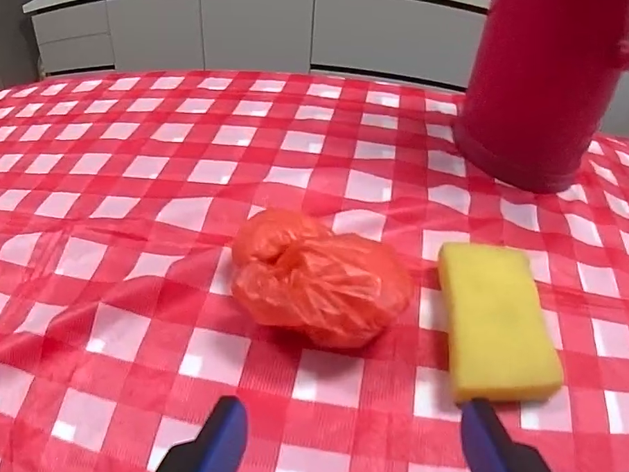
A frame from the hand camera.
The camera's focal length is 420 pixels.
**Question:** Based on the image, is the orange bag near x=336, y=288 less than 0.093 m across? Return JSON.
**Answer:** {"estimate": true}

**Question:** To bring the orange bag near x=336, y=288 to the sponge near x=501, y=351, is the motion to the right or to the left in the image? Return JSON.
**Answer:** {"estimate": "right"}

**Question:** Camera directions only: what left/right, up/down and forward/back move takes the red-and-white checked cloth near x=32, y=322 to the orange bag near x=336, y=288? [m] Use signs: + is left and up and forward. Return JSON.
**Answer:** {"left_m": -0.192, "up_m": 0.020, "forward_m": -0.021}

